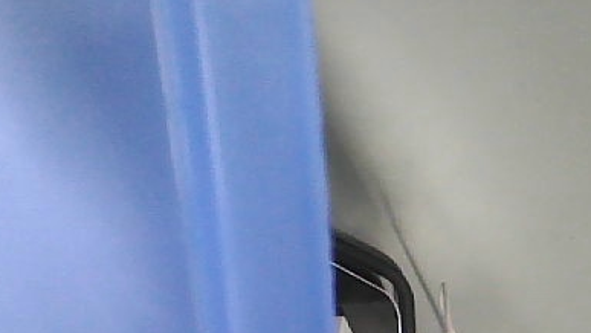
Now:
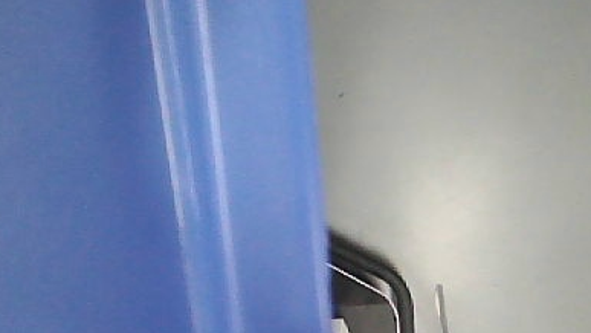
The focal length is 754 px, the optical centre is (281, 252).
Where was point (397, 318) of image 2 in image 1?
[399, 315]
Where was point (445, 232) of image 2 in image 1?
[447, 229]
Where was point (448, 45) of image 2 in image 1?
[451, 41]
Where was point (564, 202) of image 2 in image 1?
[567, 199]
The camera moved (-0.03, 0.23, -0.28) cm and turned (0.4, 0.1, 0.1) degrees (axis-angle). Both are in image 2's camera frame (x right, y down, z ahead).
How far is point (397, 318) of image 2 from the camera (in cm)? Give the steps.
Match in image 1: (399, 315)
Lens distortion: small
Without the rotation = (399, 315) rotated by (-0.4, -0.1, -0.1) degrees = (398, 320)
Parallax in y = 320 − 318 = 2 px, too small to triangulate
Depth ≈ 130.2 cm
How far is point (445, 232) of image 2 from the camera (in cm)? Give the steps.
Match in image 1: (447, 229)
Lens distortion: small
Without the rotation = (447, 229) rotated by (-0.4, -0.1, -0.1) degrees = (446, 234)
Parallax in y = 234 − 232 = 2 px, too small to triangulate
Depth ≈ 96.5 cm
